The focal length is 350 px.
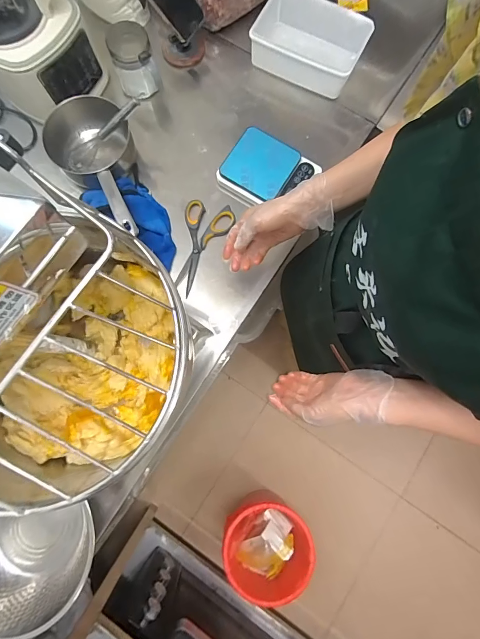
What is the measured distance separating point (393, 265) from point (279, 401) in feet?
0.972

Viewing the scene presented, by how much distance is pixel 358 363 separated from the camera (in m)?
0.525

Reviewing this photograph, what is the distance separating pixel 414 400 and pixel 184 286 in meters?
0.428

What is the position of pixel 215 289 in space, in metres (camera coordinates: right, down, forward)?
(-0.047, -0.060, 0.676)

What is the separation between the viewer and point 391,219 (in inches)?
12.52

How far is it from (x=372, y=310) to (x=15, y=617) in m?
0.661

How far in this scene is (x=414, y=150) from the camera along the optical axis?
290mm

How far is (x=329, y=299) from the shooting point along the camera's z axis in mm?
536

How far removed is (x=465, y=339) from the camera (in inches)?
10.70

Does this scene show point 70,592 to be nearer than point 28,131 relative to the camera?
Yes

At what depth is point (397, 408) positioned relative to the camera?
444 millimetres

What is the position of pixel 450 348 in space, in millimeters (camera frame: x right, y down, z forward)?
(167, 22, 287)

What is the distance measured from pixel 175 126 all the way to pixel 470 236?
67.8cm

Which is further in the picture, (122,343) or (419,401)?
(122,343)

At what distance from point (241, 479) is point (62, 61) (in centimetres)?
135.7

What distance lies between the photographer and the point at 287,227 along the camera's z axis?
0.505 m

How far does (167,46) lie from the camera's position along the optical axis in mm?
726

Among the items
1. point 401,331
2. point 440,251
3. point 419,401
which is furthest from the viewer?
point 419,401

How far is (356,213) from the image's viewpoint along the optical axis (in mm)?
544

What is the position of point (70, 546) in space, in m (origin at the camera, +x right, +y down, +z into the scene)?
(-0.281, 0.373, 0.613)

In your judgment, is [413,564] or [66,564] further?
[413,564]

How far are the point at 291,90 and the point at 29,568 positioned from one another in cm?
101.0

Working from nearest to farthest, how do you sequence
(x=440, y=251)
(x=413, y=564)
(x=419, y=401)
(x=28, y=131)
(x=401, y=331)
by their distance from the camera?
(x=440, y=251) → (x=401, y=331) → (x=419, y=401) → (x=28, y=131) → (x=413, y=564)
